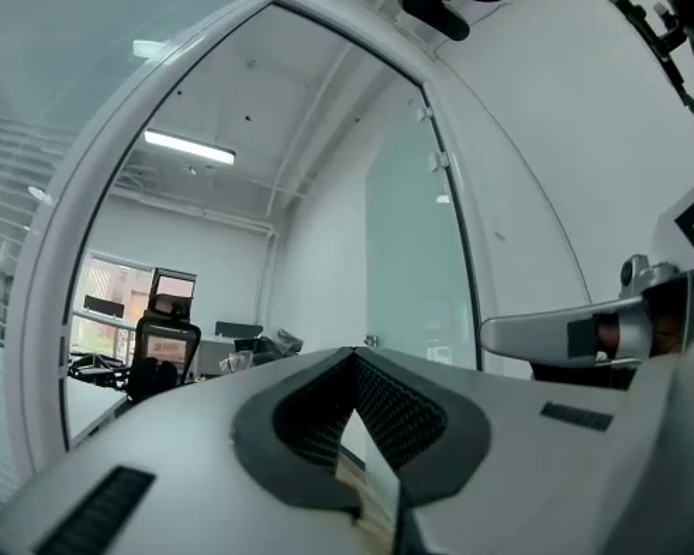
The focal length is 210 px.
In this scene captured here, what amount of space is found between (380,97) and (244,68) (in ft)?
5.645

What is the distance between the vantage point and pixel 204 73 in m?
1.649

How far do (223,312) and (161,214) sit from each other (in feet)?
7.335

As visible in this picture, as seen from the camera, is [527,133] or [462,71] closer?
[527,133]

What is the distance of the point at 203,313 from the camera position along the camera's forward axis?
3.442 m

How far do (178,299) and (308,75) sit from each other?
2.657 m

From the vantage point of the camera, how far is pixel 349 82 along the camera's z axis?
177.4cm

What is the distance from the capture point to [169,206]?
10.156 ft

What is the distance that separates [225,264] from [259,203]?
147.2 centimetres

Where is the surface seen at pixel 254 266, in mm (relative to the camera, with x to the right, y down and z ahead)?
(-1850, -180, 4055)

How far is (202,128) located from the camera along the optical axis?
2.467 m

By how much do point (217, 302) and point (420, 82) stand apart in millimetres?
4228

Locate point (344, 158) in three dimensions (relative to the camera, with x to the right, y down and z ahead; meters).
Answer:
(-0.044, -1.575, 2.539)

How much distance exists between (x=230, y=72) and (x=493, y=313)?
3.403 meters

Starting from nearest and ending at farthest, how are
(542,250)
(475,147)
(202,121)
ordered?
(542,250)
(475,147)
(202,121)

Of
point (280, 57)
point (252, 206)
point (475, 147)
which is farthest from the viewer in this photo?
point (252, 206)

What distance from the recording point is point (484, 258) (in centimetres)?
68.1

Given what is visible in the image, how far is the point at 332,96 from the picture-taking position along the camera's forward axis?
2060mm

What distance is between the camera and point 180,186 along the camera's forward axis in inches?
131.82

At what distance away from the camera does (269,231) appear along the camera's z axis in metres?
4.080

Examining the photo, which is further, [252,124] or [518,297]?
[252,124]

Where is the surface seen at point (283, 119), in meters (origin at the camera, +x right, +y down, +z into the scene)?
(-0.921, -2.208, 2.434)

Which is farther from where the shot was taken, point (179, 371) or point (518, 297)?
point (179, 371)
